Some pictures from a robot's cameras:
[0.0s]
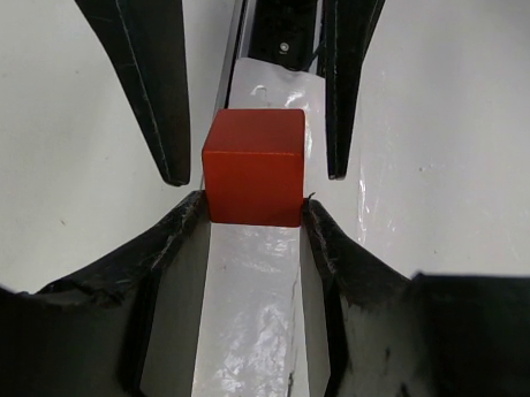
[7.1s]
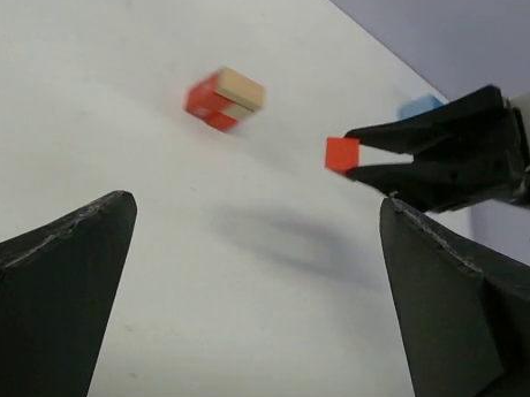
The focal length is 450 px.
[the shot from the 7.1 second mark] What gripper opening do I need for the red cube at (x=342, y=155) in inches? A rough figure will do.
1 inch

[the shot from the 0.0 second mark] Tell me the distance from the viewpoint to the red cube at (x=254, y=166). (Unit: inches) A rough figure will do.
5 inches

